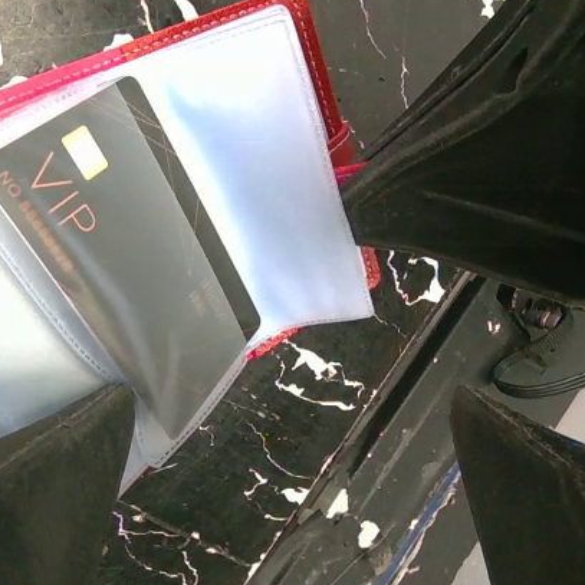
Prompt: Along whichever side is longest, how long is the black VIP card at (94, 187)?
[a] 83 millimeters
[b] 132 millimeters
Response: a

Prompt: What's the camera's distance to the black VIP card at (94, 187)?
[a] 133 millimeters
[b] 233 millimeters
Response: a

